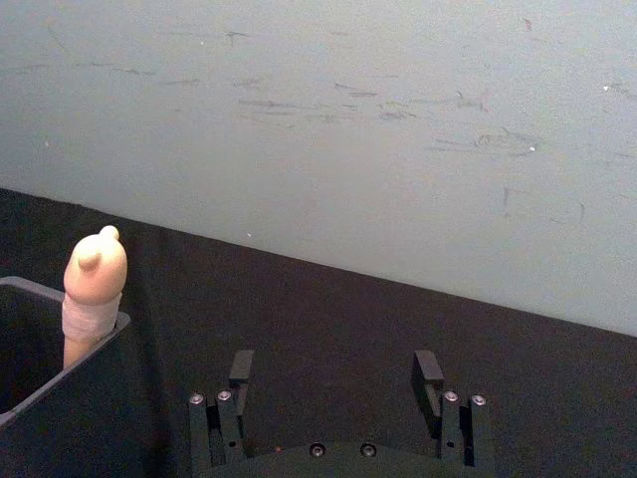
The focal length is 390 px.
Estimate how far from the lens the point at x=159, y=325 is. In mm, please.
About 334 mm.
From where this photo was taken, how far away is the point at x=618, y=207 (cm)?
Its depth is about 32.4 cm.
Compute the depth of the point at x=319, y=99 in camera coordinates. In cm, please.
Approximately 36.3 cm.
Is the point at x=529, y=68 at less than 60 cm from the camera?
Yes.
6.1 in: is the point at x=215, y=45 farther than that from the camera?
Yes.
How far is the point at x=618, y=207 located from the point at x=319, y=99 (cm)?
Roughly 27.2 cm.
